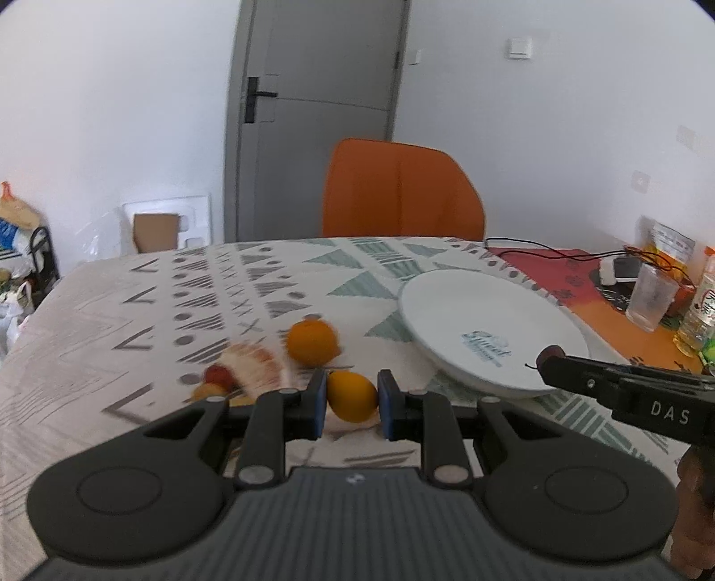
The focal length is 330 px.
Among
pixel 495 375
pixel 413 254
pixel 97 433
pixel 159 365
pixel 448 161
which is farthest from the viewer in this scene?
pixel 448 161

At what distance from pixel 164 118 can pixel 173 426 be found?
5.348 feet

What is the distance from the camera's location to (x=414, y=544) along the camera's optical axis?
0.042 metres

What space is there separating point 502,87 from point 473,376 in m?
1.188

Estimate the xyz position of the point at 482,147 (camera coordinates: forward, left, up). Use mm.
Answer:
(1116, -490, 581)

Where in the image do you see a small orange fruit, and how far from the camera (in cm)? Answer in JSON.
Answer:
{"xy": [351, 396], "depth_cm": 12.8}

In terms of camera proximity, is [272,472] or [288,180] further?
[288,180]

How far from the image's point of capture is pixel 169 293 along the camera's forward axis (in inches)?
13.10

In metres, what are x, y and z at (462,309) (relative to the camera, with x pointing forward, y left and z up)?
(0.359, -0.120, -0.011)

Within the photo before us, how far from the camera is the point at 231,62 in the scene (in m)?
1.173

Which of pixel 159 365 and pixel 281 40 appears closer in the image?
pixel 159 365

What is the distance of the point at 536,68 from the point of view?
79.3 centimetres

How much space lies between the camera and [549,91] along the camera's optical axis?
0.778m

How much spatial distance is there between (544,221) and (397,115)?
1067 millimetres

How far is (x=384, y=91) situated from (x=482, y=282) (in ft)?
5.205

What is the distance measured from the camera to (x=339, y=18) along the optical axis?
1.225m

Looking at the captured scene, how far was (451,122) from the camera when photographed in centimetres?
124.4

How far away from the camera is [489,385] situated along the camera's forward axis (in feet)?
0.754
